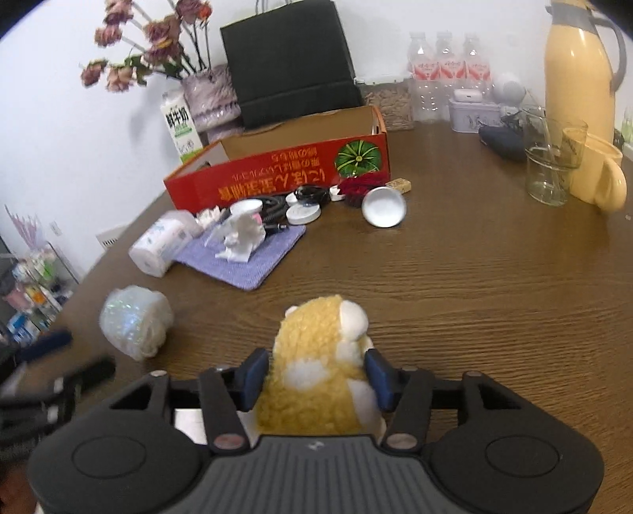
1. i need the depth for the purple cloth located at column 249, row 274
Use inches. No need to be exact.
11
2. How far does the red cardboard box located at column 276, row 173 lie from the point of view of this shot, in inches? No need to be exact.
14
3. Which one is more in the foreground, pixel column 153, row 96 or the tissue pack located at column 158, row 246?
tissue pack located at column 158, row 246
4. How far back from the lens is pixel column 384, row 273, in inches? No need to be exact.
9
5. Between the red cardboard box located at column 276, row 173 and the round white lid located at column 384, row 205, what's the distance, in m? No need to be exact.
0.16
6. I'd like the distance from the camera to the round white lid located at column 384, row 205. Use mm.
279
